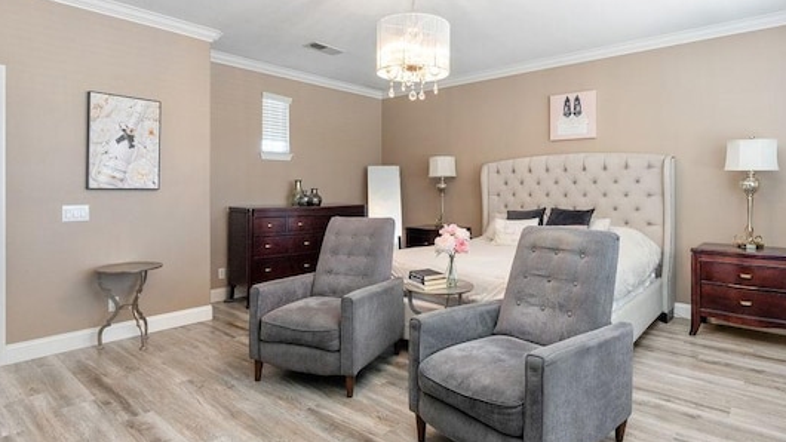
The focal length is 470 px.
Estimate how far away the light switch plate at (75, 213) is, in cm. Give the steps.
Opposite edges: (61, 213), (90, 213)
Real span ≈ 22.9 cm
Span in pixels = 90 - 61 = 29 px
Distance from the camera = focal length * real span / span in pixels = 470 * 22.9 / 29 = 371.1 cm
